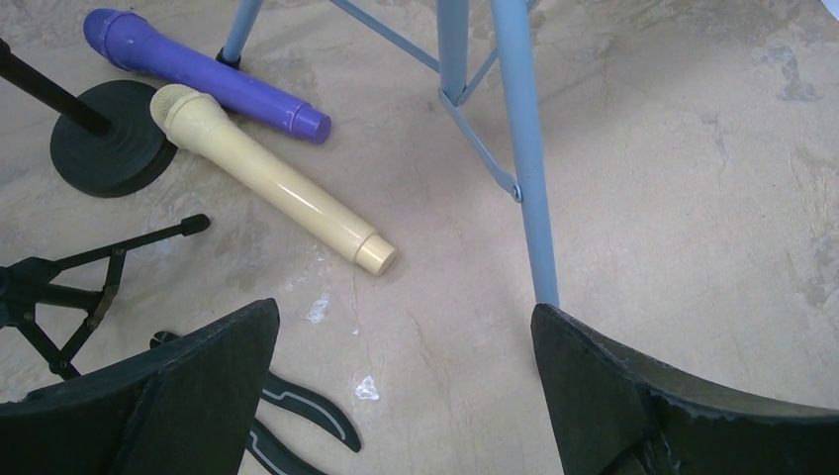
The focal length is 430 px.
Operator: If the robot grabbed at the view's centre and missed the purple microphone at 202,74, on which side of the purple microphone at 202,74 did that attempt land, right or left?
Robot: right
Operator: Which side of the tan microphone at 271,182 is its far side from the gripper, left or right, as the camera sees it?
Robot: left
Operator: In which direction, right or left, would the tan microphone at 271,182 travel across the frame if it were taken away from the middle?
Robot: left
